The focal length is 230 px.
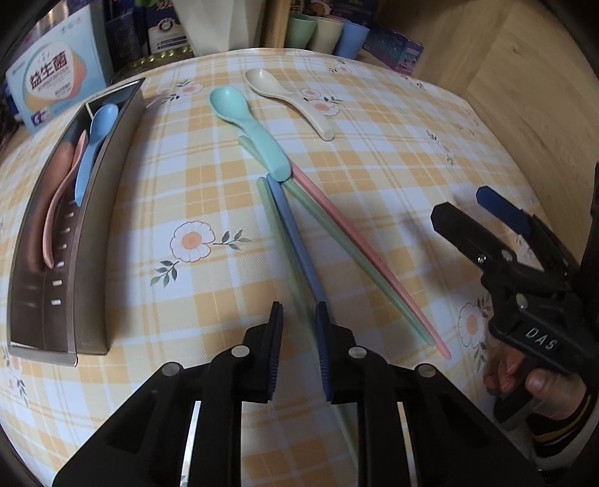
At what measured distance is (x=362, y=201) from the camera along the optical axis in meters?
0.18

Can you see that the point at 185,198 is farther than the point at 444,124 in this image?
No

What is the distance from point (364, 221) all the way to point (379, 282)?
0.159 feet

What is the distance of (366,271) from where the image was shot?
15.3 cm

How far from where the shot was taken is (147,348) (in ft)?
0.35

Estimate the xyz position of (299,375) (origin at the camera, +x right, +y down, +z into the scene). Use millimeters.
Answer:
(1, 73, 118)

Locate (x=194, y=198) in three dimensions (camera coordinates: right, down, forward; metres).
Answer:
(-0.077, -0.037, 0.155)

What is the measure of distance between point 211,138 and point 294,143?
0.08m

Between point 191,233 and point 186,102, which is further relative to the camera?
point 186,102

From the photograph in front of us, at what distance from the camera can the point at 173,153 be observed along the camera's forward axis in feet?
0.56

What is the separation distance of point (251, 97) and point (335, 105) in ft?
0.34

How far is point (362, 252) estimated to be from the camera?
0.16m

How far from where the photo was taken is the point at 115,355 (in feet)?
0.33

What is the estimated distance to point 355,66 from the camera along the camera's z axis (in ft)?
1.08

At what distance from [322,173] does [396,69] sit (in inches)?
22.14

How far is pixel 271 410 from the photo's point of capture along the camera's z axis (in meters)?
0.11

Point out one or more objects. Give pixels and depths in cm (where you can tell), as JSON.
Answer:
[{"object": "pink chopstick", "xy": [364, 244], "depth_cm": 16.1}, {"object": "yellow checked tablecloth", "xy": [374, 157], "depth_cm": 20.7}, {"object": "pale green chopstick", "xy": [279, 240], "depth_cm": 15.2}, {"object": "cream plastic spoon", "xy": [309, 115], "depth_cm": 19.5}, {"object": "light blue spoon", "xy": [94, 146]}, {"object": "long stainless-steel utensil tray", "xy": [94, 225]}]
